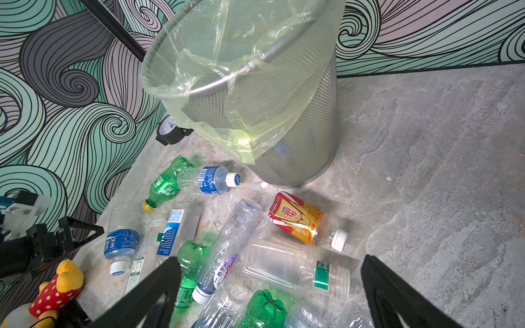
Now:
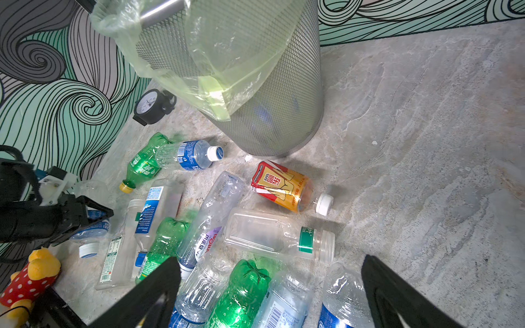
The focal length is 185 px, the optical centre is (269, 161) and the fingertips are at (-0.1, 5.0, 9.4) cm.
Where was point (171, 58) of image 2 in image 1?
[208, 115]
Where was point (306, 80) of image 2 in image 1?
[323, 122]
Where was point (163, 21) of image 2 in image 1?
[207, 94]
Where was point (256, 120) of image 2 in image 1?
[275, 157]
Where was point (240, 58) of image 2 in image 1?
[268, 116]
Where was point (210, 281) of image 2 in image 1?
[229, 310]
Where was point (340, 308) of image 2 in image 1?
out of view
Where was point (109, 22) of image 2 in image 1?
[161, 91]
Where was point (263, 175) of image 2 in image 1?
[280, 207]
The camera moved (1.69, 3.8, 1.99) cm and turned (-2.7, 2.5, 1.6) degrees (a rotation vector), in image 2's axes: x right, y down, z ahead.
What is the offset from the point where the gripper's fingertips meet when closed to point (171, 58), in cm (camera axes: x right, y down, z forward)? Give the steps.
In image 1: (208, 115)
Lens distortion: small
Without the rotation = (208, 115) rotated by (2.7, -2.5, -1.6) degrees = (197, 107)
Disparity in y = 107 - 58 = 49 px
Pixels from centre = 107 - 161 = -54 px
Depth = (focal length * move down - pixels from centre * move ahead) / disparity = (185 * 3.8 - (-54) * 1.99) / 49 = (703 - (-107.46)) / 49 = 810.46 / 49 = 16.5 cm
Right of the camera: about -8.8 cm
Down from the camera: about -8.6 cm
Offset = (right, down, depth) - fingertips = (-8.8, -8.6, 16.5) - (-0.1, 5.0, 9.4) = (-8.7, -13.6, 7.1) cm
Between the fingers? no
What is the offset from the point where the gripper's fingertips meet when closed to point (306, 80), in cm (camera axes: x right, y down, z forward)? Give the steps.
In image 1: (323, 122)
Lens distortion: small, but non-square pixels can throw off triangulation
Depth by eye: about 25.5 cm
Right of the camera: about 5.1 cm
Down from the camera: about -10.4 cm
Offset = (right, down, depth) - fingertips = (5.1, -10.4, 25.5) - (-0.1, 5.0, 9.4) = (5.2, -15.4, 16.1) cm
Between the fingers? no
